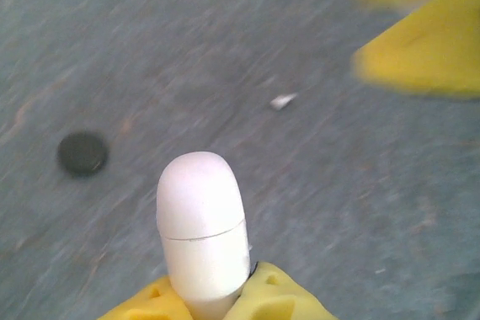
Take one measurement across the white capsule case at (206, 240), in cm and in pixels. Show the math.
True size ≈ 2.0 cm
Edge pixels: (164, 250), (246, 232)
Apparent size = √((246 − 164)² + (250 − 232)²) = 84 px
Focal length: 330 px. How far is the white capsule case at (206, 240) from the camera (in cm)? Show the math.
Distance = focal length × true size ÷ apparent size = 330 × 2.0 ÷ 84 = 7.9 cm
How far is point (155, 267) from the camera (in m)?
0.297
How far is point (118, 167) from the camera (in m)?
0.343
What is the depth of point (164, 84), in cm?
41.4
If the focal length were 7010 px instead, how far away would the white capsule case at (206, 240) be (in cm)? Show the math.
Distance = focal length × true size ÷ apparent size = 7010 × 2.0 ÷ 84 = 166.9 cm
